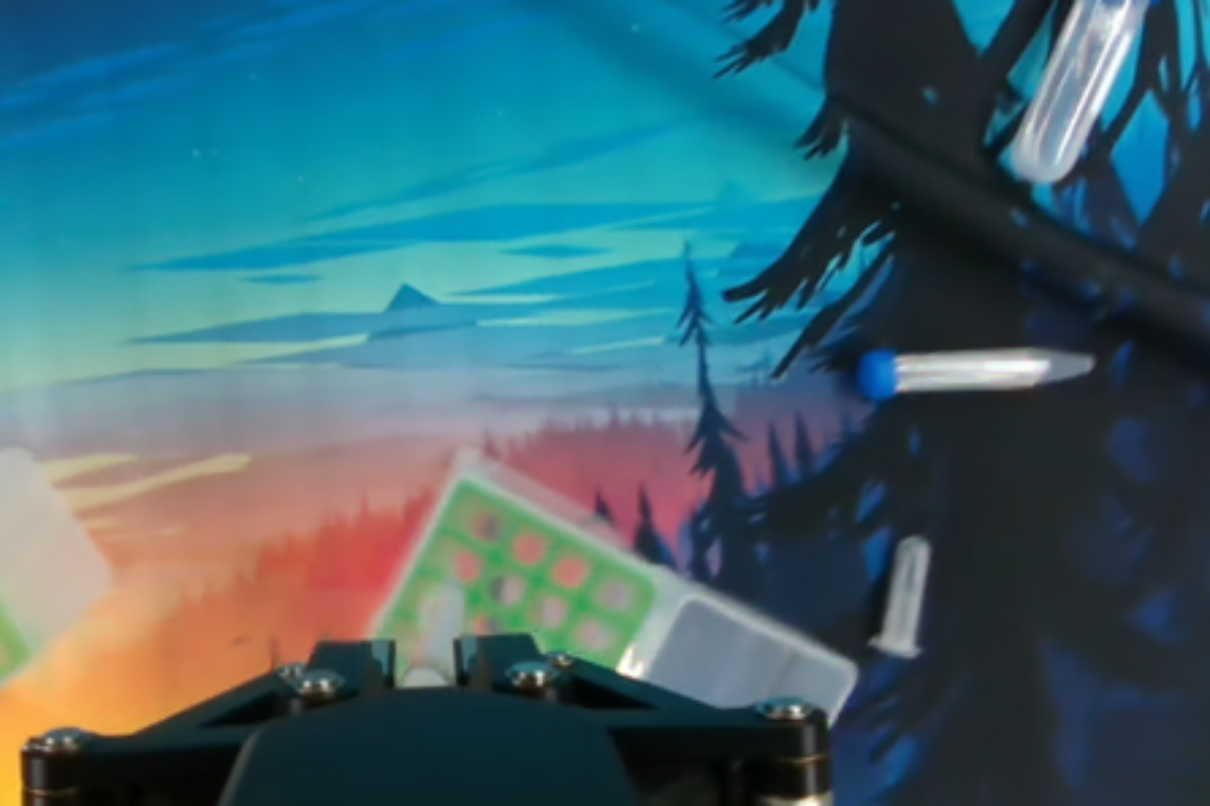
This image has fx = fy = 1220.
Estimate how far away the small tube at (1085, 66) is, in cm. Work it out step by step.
True span ≈ 2.8 cm
Edges: (1054, 51), (1112, 80)
Span in pixels = √((1112 − 1054)² + (80 − 51)²) = 65 px
Distance = focal length × true span / span in pixels = 1220 × 2.8 / 65 = 52.6 cm
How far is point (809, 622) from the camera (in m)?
0.585
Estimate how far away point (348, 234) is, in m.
0.582
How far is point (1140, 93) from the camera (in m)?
0.573
